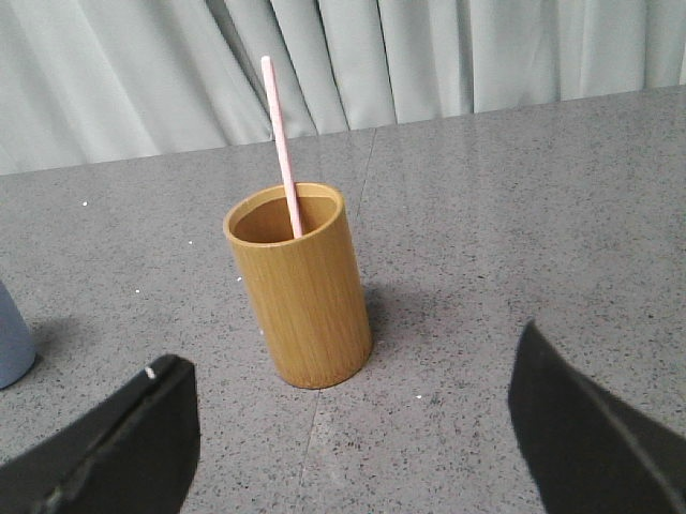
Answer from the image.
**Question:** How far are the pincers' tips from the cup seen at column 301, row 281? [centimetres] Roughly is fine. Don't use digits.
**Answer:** twenty-two centimetres

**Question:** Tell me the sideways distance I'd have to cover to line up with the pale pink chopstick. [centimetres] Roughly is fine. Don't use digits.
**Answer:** five centimetres left

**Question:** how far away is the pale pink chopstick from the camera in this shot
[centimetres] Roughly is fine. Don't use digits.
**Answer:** thirty-six centimetres

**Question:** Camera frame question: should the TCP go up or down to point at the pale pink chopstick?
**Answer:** up

